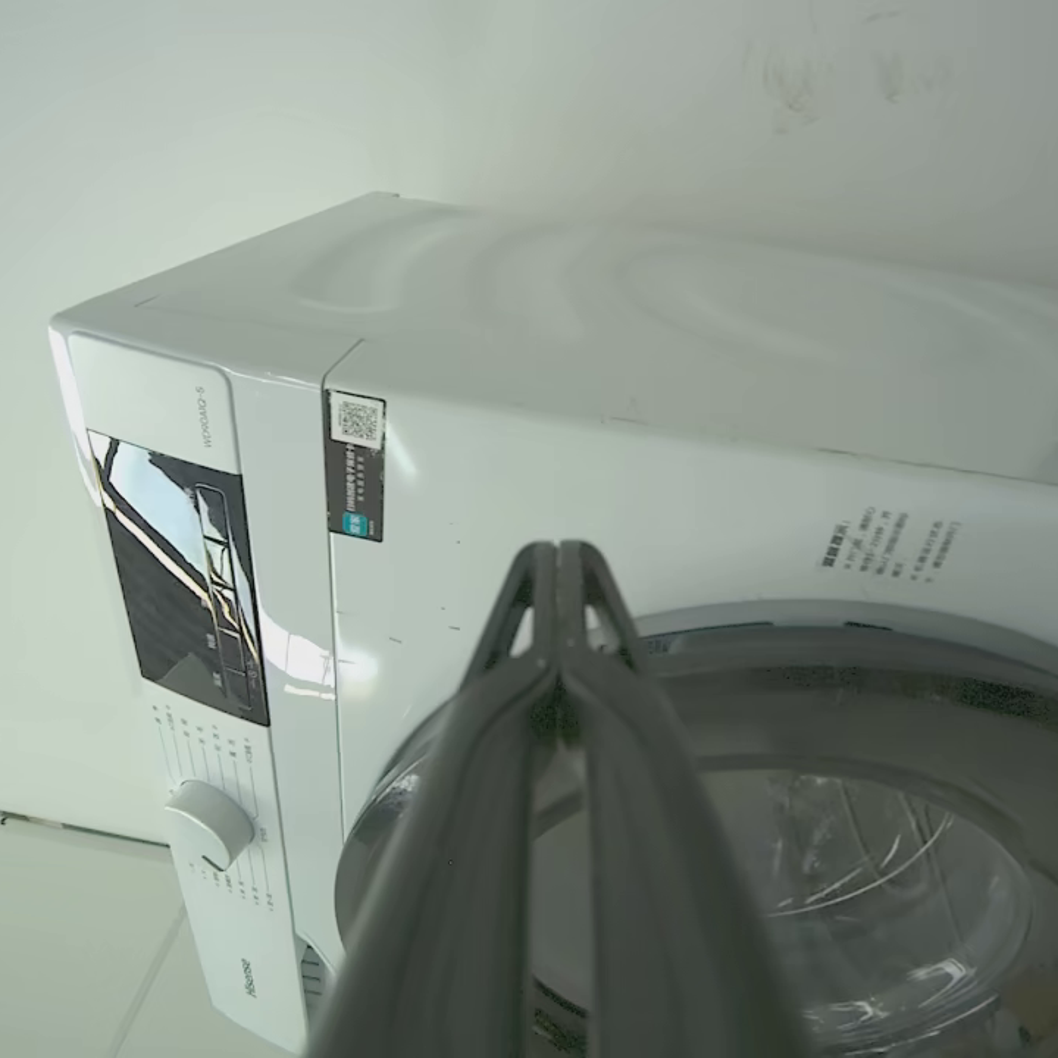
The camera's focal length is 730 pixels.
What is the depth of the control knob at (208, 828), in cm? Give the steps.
Actual size: about 5.6 cm
Edge pixels: (170, 794), (237, 854)
Size in the image = sqrt((237 - 170)^2 + (854 - 794)^2) = 90 px
Distance from the camera = focal length * actual size / size in the image = 730 * 5.6 / 90 = 45.4 cm
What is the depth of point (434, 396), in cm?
29.1
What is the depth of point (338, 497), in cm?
31.5
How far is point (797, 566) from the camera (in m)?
0.300
